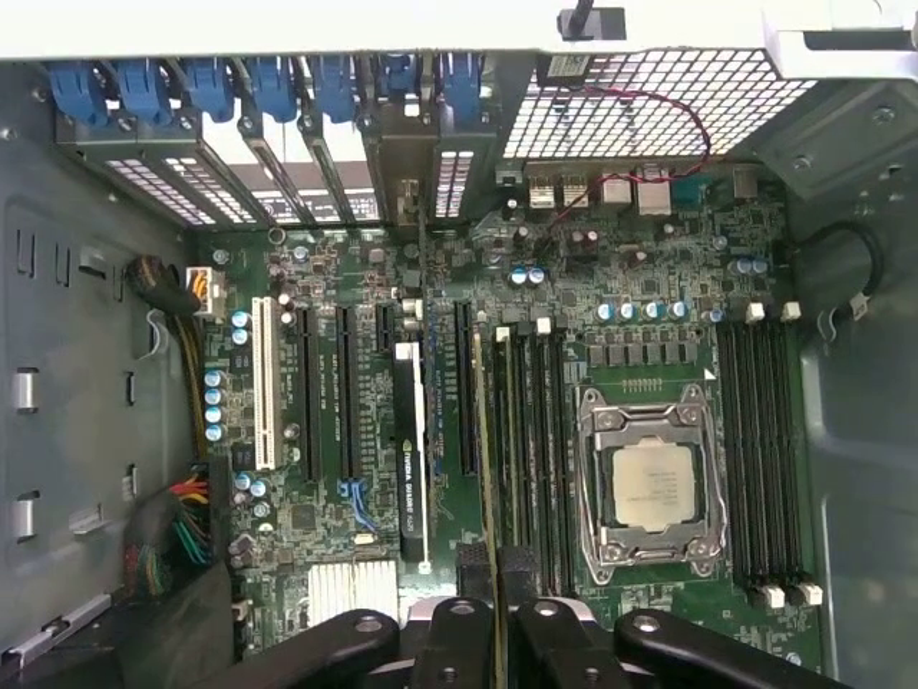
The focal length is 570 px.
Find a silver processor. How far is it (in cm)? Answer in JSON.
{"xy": [653, 481], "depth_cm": 29.7}
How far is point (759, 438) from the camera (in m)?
0.309
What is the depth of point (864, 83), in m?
0.204
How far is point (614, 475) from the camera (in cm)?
29.7
